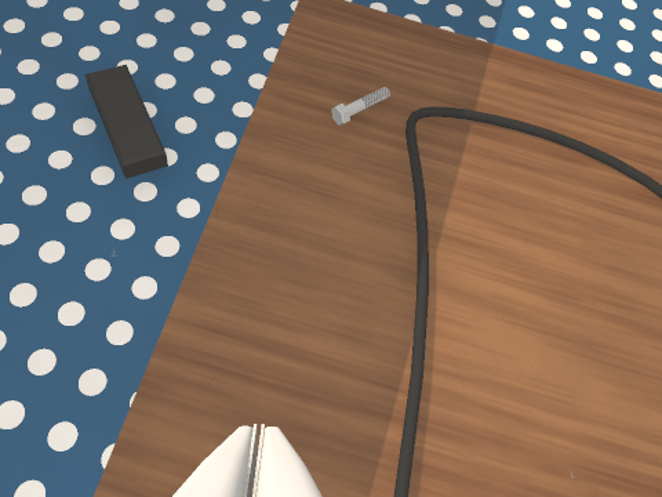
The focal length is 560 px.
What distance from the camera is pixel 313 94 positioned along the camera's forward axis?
0.965 feet

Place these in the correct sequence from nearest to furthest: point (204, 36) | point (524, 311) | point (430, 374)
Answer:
point (430, 374) < point (524, 311) < point (204, 36)

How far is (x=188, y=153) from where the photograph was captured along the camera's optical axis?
0.869 feet

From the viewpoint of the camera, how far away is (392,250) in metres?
0.258

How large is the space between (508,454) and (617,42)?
267 millimetres

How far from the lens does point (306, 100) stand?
292mm

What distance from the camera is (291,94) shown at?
0.957 feet

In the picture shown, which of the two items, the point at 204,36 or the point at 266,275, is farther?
the point at 204,36

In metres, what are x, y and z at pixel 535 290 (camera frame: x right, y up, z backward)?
(0.093, -0.019, -0.261)

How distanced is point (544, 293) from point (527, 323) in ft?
0.061

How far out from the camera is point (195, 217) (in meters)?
0.250

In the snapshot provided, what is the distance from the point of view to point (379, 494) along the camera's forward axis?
20.9cm

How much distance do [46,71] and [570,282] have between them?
0.273m

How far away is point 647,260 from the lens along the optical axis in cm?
28.0

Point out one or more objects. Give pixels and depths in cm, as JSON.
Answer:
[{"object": "bolt", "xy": [357, 105], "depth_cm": 28.6}, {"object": "block", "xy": [126, 122], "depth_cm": 25.2}]

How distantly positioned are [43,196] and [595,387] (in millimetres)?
252

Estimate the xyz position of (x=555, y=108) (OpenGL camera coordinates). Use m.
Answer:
(0.124, 0.078, -0.318)
